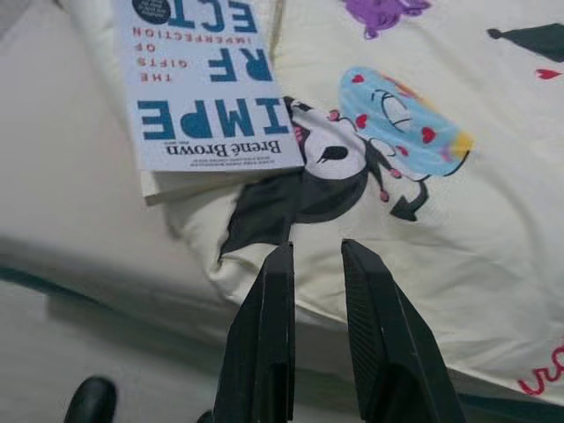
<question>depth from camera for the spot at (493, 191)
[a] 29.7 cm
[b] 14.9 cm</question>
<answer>[a] 29.7 cm</answer>
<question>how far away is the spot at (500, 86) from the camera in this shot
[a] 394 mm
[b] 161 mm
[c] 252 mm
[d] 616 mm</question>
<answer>[a] 394 mm</answer>
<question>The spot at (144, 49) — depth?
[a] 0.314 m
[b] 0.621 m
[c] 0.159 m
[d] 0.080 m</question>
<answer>[a] 0.314 m</answer>
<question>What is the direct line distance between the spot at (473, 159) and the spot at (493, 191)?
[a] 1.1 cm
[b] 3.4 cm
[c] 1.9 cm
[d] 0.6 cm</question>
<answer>[b] 3.4 cm</answer>
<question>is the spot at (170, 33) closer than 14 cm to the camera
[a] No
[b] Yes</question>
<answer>[a] No</answer>
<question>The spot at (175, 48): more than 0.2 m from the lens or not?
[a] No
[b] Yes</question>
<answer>[b] Yes</answer>
